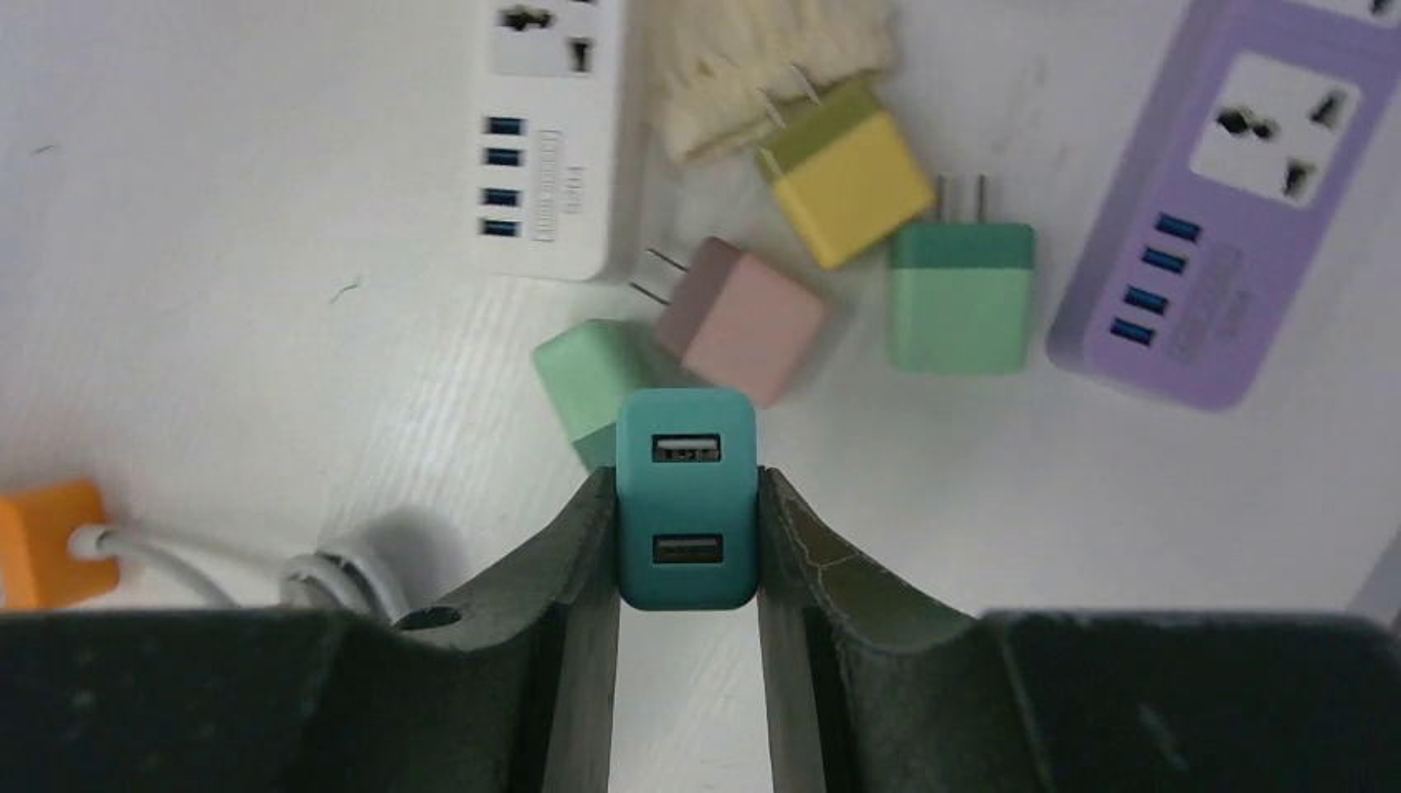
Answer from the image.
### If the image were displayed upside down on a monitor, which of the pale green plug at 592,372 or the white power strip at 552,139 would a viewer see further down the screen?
The white power strip.

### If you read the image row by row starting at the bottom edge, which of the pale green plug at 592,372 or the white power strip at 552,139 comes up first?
The pale green plug.

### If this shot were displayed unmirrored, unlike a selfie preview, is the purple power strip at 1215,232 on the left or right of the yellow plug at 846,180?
Right.

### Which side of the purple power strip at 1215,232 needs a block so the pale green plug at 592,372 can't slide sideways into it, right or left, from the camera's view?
Left.

